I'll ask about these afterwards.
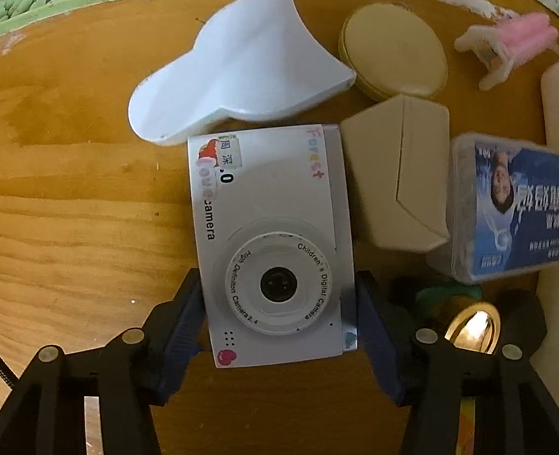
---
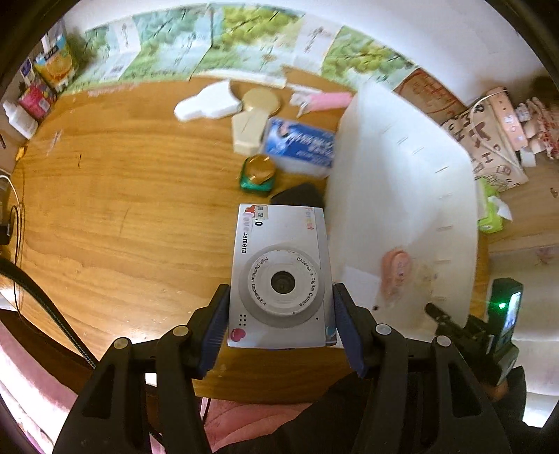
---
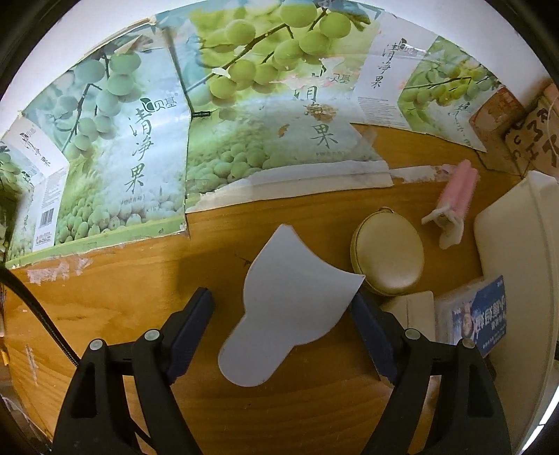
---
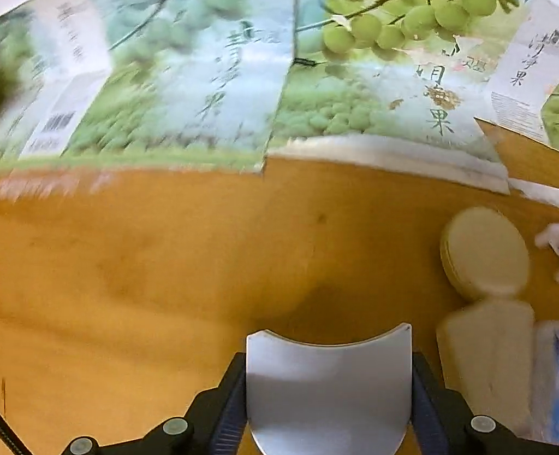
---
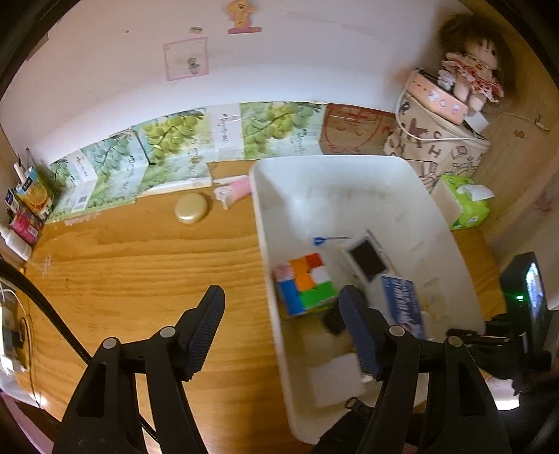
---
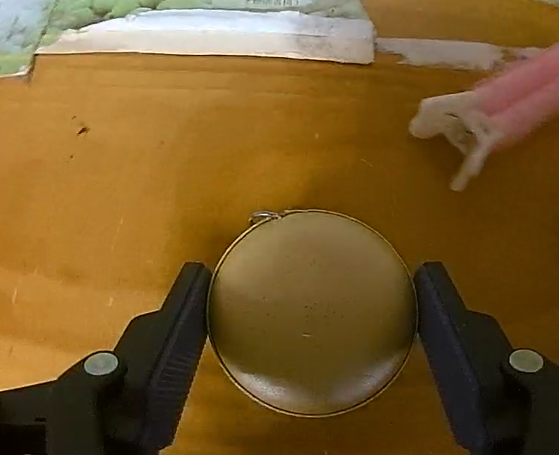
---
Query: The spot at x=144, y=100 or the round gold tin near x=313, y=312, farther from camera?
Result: spot at x=144, y=100
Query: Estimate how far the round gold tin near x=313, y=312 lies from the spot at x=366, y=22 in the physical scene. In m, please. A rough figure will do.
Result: 0.14
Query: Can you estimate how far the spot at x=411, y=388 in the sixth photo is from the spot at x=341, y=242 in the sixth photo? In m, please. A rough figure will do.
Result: 0.07
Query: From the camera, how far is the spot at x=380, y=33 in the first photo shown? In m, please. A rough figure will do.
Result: 0.11
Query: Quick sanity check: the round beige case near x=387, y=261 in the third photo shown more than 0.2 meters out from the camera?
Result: no
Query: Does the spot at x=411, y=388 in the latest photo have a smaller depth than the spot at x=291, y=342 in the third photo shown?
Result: no
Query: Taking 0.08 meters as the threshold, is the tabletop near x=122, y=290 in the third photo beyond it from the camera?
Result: yes
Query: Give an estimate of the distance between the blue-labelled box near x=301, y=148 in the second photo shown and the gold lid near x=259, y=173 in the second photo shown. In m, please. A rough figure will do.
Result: 0.06
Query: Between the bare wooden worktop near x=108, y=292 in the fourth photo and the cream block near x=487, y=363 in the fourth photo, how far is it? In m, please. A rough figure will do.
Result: 0.19
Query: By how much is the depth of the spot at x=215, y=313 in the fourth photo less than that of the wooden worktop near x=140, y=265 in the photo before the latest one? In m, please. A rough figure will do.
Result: 0.12
